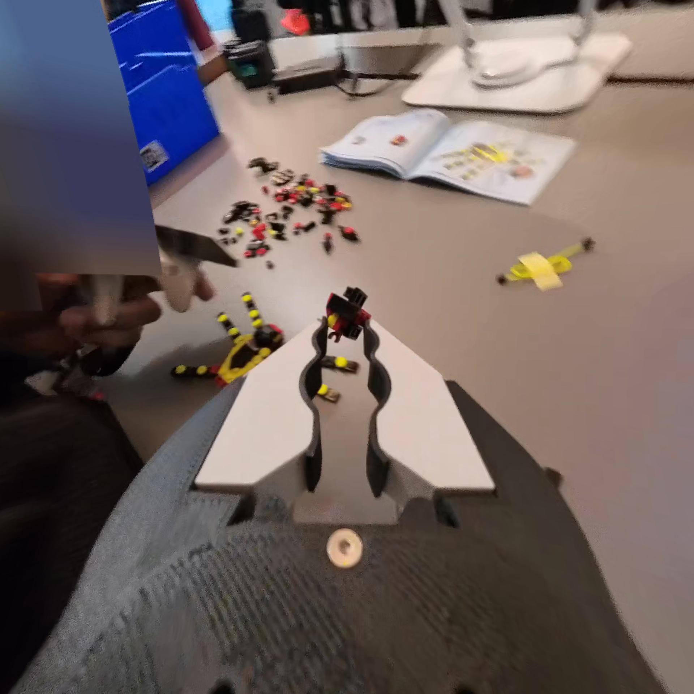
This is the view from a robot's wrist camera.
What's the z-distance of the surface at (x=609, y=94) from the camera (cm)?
30.8 cm, roughly.
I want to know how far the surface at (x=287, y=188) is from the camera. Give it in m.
The camera is 0.375 m from the surface at (x=287, y=188).
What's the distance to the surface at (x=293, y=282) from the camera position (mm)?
Depth: 292 mm.
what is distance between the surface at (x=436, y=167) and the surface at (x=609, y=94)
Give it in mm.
~199 mm
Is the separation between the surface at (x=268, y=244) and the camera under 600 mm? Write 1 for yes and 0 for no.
1
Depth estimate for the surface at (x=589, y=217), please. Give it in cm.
23.9 cm from the camera.
